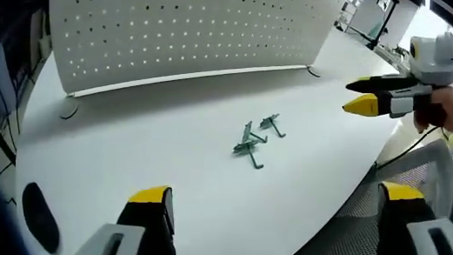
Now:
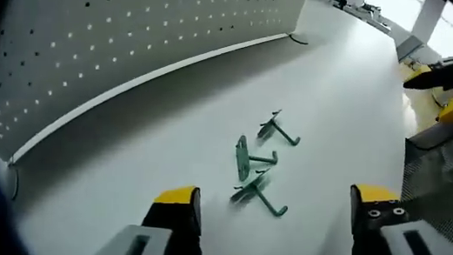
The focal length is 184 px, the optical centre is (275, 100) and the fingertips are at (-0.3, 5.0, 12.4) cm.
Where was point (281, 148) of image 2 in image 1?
[271, 136]
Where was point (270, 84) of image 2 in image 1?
[278, 99]
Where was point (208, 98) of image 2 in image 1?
[222, 100]
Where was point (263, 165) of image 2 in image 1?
[258, 140]
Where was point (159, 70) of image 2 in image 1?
[193, 73]
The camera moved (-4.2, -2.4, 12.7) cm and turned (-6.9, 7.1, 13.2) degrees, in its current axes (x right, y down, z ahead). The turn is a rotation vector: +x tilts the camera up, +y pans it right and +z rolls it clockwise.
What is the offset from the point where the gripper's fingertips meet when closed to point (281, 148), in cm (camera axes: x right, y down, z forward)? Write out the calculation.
Same point in image 1: (271, 136)
Lens distortion: small
Without the rotation = (271, 136) rotated by (6.9, -7.1, -13.2) degrees = (254, 116)
Shift in y = 116 − 148 = -32 px
Pixels from centre = 116 − 100 = 16 px
Depth = (focal length × move down − pixels from centre × move ahead) ÷ shift = (184 × (-2.4) − 16 × 12.7) ÷ (-32) = (-441.6 − 203.2) ÷ (-32) = -644.8 ÷ (-32) = 20.1 cm
Right of the camera = (x − centre x) × depth ÷ focal length = (281 − 275) × 20.1 ÷ 184 = 0.7 cm
Down from the camera = (y − centre y) × depth ÷ focal length = (148 − 100) × 20.1 ÷ 184 = 5.2 cm
From the fingertips = (right, down, depth) − fingertips = (0.7, 5.2, 20.1) − (-0.3, 5.0, 12.4) = (1.0, 0.2, 7.7) cm
If I closed now, would that point be between the fingertips? no
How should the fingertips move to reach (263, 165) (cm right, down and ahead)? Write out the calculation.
Same point in image 1: (258, 140)
Lens distortion: small
Without the rotation = (258, 140) rotated by (6.9, -7.1, -13.2) degrees = (242, 123)
Shift in y = 123 − 165 = -42 px
Pixels from centre = 123 − 100 = 23 px
Depth = (focal length × move down − pixels from centre × move ahead) ÷ shift = (184 × (-2.4) − 23 × 12.7) ÷ (-42) = (-441.6 − 292.1) ÷ (-42) = -733.7 ÷ (-42) = 17.5 cm
Right of the camera ≈ -1.1 cm
Down from the camera ≈ 6.5 cm
From the fingertips = (right, down, depth) − fingertips = (-1.1, 6.5, 17.5) − (-0.3, 5.0, 12.4) = (-0.8, 1.5, 5.1) cm
If I closed now, would that point be between the fingertips? no
